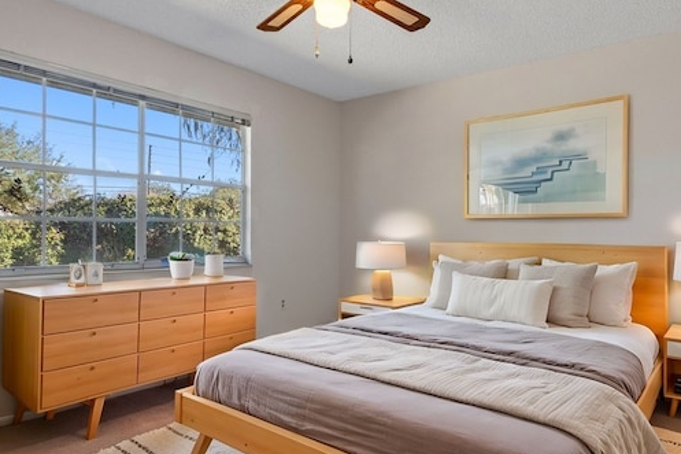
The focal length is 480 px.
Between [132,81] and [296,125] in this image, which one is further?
[296,125]

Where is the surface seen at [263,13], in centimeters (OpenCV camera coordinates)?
(-50, -140, 309)

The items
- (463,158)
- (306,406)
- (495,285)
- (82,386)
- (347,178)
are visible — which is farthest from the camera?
(347,178)

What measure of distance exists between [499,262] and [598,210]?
33.5 inches

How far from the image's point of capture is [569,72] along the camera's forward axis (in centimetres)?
377

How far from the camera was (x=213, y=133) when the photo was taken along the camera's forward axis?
408 cm

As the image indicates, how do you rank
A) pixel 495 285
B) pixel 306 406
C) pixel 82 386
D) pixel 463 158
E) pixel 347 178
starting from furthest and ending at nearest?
pixel 347 178 → pixel 463 158 → pixel 495 285 → pixel 82 386 → pixel 306 406

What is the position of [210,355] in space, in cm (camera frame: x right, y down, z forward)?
(-92, 91, 338)

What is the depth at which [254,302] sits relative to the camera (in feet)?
12.2

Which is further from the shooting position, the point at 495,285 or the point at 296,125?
the point at 296,125

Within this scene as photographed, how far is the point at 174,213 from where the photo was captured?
380cm

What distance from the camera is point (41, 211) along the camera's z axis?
307 centimetres

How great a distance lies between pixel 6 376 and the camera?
110 inches

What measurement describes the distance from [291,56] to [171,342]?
2.37 meters

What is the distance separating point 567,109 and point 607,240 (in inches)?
42.4

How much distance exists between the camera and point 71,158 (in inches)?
126

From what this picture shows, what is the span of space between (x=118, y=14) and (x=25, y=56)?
639 mm

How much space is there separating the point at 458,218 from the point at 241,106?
2208 mm

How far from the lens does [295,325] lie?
15.5 ft

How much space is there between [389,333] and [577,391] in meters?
1.13

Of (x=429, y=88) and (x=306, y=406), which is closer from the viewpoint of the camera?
(x=306, y=406)

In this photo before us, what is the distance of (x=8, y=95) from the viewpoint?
291cm

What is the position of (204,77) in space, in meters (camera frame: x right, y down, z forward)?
(-1.12, -1.23, 3.91)
